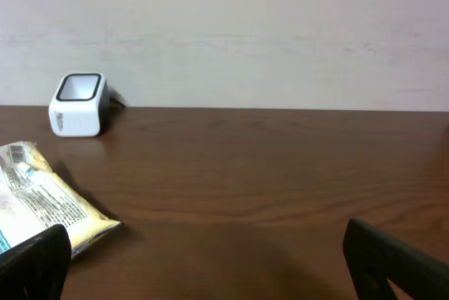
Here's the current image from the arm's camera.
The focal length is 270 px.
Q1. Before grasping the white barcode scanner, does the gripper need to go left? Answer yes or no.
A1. yes

